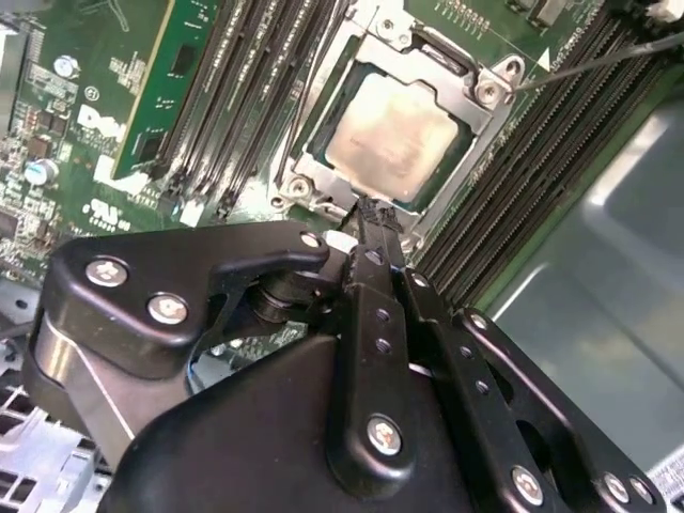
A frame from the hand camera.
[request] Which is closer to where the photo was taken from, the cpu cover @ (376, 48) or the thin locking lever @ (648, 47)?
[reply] I'd say the thin locking lever.
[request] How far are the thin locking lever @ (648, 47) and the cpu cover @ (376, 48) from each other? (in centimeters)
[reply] roughly 8.3 cm
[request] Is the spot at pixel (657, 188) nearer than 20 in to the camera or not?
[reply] Yes.
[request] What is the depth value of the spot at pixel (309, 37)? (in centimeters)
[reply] It's roughly 15.5 cm from the lens.
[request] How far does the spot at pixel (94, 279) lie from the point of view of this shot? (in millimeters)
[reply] 66 mm, roughly.
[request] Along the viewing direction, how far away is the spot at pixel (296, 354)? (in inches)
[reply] 3.1 in from the camera.
